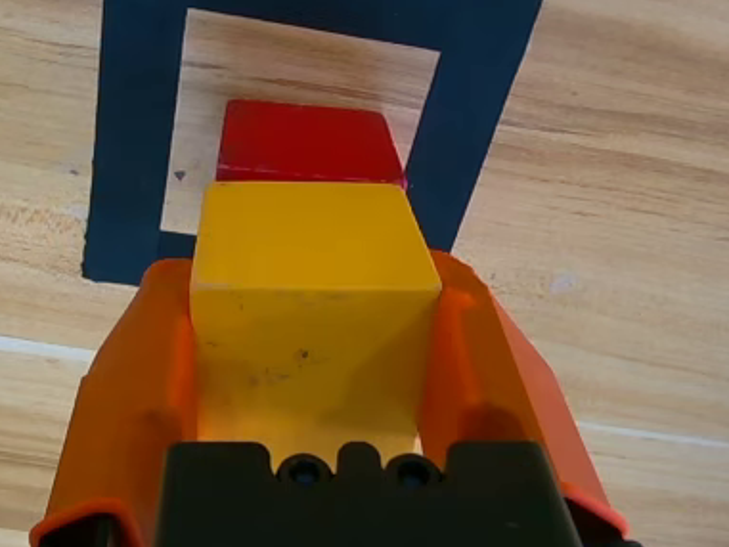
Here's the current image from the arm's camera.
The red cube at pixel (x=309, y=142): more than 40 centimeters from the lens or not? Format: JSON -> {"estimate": false}
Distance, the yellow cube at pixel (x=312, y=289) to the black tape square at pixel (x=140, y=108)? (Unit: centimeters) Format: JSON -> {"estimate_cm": 9.2}
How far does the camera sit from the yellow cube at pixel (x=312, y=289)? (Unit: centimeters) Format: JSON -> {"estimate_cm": 12.0}
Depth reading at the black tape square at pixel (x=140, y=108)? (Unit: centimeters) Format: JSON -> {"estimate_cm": 18.4}
